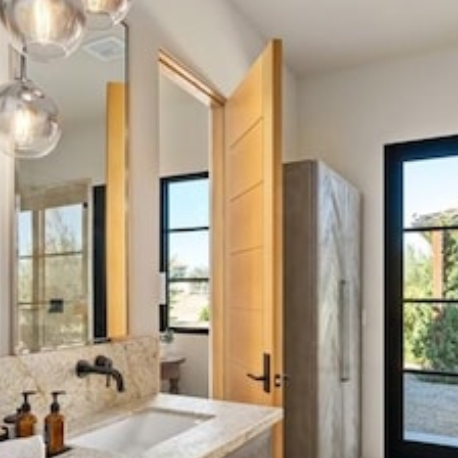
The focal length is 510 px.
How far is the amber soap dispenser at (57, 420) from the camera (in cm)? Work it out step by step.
Edges: (52, 391), (56, 456)
True size ≈ 18.6 cm
Apparent size = √((56 - 52)² + (456 - 391)²) = 65 px
Depth = focal length · true size / apparent size = 510 · 18.6 / 65 = 145.9 cm
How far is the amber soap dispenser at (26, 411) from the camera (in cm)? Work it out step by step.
Edges: (24, 390), (26, 437)
True size ≈ 13.2 cm
Apparent size = √((26 - 24)² + (437 - 390)²) = 47 px
Depth = focal length · true size / apparent size = 510 · 13.2 / 47 = 143.2 cm
